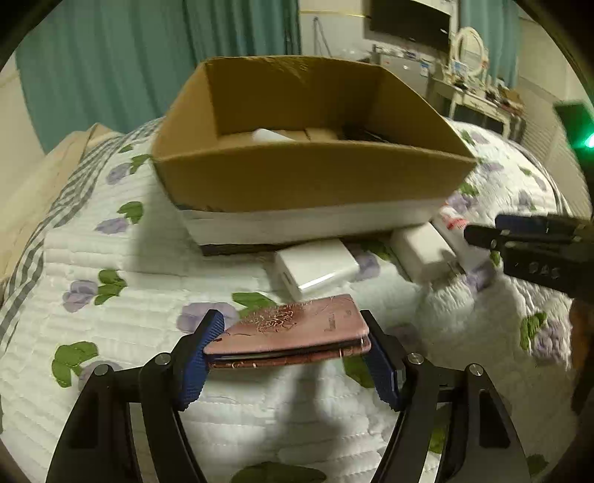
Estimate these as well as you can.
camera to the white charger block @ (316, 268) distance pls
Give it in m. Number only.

0.161

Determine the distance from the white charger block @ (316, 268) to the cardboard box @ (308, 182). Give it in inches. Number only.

2.6

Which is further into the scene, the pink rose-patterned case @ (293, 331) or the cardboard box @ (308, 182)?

cardboard box

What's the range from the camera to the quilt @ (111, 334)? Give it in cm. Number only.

11.7

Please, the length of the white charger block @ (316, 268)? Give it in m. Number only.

0.057

